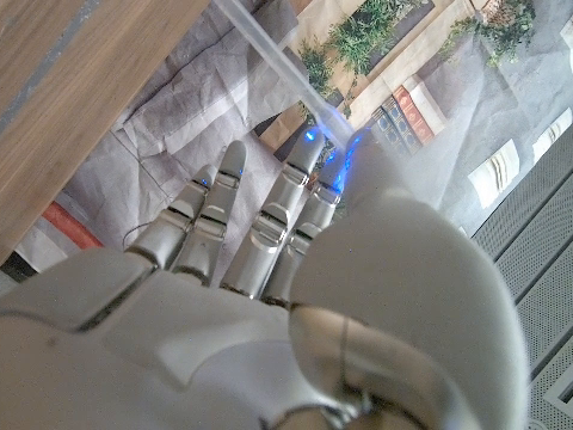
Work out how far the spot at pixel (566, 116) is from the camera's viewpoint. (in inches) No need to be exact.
31 in
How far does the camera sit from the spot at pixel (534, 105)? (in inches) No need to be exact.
29 in
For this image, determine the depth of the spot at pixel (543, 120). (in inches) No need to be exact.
30 in
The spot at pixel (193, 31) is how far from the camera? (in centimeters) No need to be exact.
56 cm
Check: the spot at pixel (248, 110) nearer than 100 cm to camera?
Yes
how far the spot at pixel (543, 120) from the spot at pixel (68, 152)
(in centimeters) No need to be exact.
108 cm
